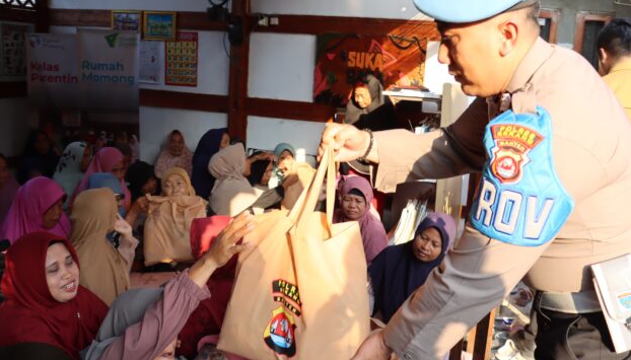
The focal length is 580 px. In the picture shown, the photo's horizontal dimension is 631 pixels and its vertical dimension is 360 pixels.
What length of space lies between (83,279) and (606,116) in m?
2.93

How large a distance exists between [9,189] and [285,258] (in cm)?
422

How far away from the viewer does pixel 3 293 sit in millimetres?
2428

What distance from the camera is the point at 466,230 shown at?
1.37m

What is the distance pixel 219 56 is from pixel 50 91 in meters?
2.29

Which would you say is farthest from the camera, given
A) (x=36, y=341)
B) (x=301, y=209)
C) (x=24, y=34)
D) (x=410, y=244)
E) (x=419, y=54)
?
(x=24, y=34)

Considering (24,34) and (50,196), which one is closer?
(50,196)

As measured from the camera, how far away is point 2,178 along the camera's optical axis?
5.09 m

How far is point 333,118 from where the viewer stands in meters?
7.16

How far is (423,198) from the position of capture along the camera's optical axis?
15.5 feet

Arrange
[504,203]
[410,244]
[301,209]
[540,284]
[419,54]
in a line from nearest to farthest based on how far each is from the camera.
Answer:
[504,203]
[540,284]
[301,209]
[410,244]
[419,54]

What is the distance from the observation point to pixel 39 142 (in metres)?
7.43

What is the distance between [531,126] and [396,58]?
570 centimetres

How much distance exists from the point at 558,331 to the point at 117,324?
5.18ft

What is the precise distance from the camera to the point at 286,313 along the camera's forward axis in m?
1.84

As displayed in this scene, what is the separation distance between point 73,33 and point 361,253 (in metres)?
7.26

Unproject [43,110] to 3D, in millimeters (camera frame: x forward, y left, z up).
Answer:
(7768, 3599, 925)

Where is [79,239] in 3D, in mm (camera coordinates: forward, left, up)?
(3682, 1478, -375)

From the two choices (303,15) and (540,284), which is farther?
(303,15)

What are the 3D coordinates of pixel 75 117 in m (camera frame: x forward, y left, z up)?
(7.75, 3.16, 0.83)

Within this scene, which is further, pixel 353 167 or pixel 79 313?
pixel 353 167

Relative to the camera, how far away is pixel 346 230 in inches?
70.2

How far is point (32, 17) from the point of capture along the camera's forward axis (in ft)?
27.1
